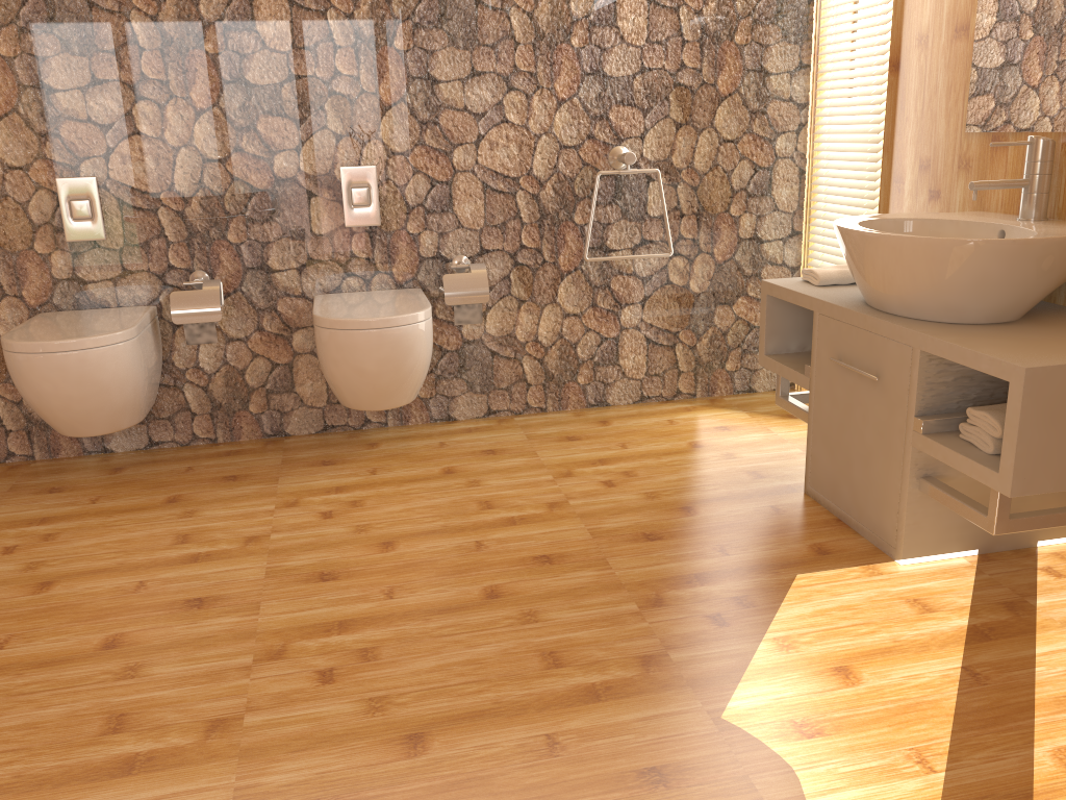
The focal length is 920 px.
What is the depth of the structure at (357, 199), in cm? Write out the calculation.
Edge pixels: (358, 166), (363, 226)
Physical span: about 20.4 cm
Apparent span = sqrt((363 - 358)^2 + (226 - 166)^2) = 60 px
Distance = focal length * physical span / apparent span = 920 * 20.4 / 60 = 312.8 cm
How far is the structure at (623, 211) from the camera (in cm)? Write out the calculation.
Edge pixels: (622, 145), (622, 259)
Physical span: about 40.2 cm
Apparent span = 259 - 145 = 114 px
Distance = focal length * physical span / apparent span = 920 * 40.2 / 114 = 324.4 cm
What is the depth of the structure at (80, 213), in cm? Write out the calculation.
Edge pixels: (76, 177), (86, 240)
Physical span: about 20.4 cm
Apparent span = sqrt((86 - 76)^2 + (240 - 177)^2) = 64 px
Distance = focal length * physical span / apparent span = 920 * 20.4 / 64 = 293.2 cm
